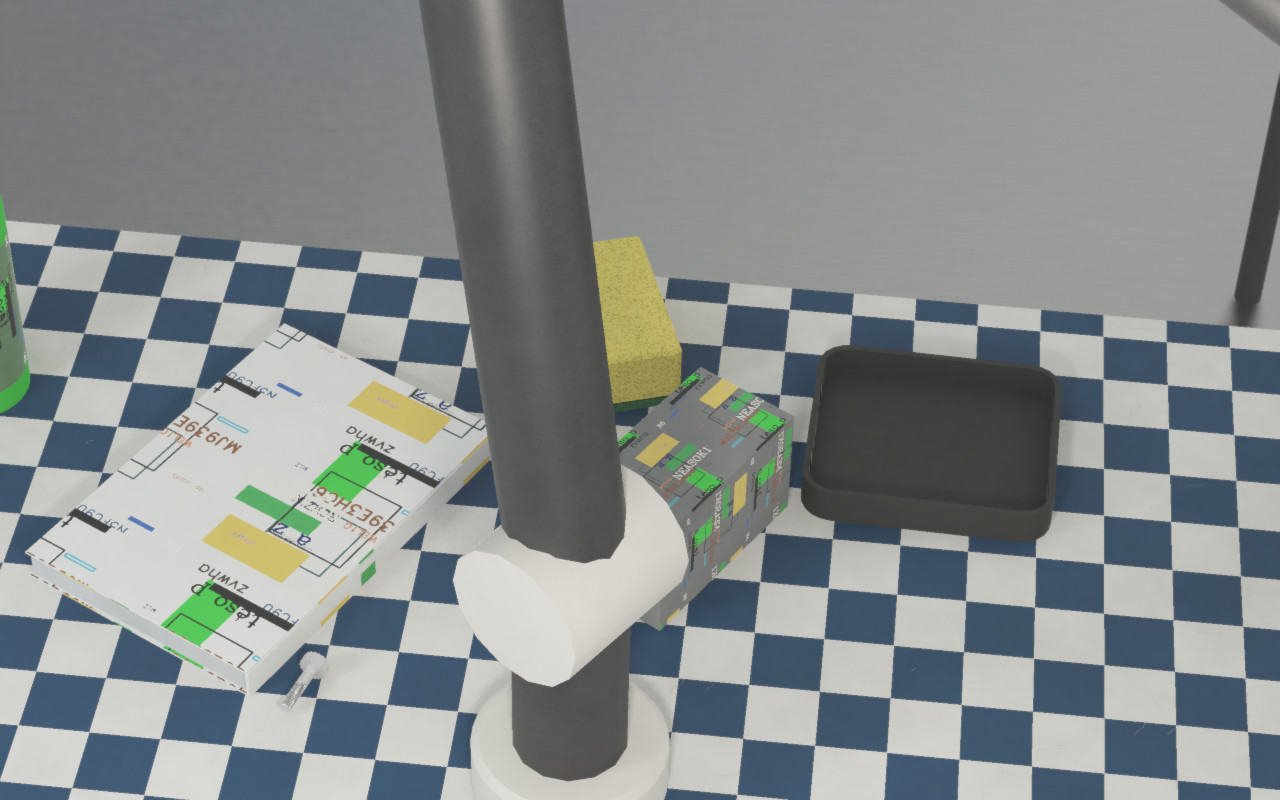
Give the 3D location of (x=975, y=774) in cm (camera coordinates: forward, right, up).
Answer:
(154.5, 16.8, -18.8)

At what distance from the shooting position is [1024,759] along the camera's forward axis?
61.15 inches

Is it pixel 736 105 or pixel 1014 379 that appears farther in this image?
pixel 736 105

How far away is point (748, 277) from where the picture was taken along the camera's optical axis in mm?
3240

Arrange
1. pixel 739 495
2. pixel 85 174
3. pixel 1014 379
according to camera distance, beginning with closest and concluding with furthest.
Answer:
pixel 739 495
pixel 1014 379
pixel 85 174

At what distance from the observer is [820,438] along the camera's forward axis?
67.47 inches

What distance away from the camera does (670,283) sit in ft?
5.939

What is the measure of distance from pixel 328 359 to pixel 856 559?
320mm

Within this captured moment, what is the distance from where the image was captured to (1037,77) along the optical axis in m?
3.500

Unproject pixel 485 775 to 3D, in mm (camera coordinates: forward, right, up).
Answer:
(1497, -75, -182)

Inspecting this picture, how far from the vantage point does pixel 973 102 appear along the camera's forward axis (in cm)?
346.4

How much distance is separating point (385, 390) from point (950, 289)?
5.230 feet

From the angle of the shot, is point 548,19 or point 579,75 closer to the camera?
point 548,19

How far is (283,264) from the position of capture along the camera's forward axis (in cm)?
181.5

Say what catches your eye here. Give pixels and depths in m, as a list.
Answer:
- tray (933, 443): 1.713 m

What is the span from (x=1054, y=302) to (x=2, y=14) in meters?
1.257

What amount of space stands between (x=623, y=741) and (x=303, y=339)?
363mm

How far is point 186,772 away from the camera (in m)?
1.536
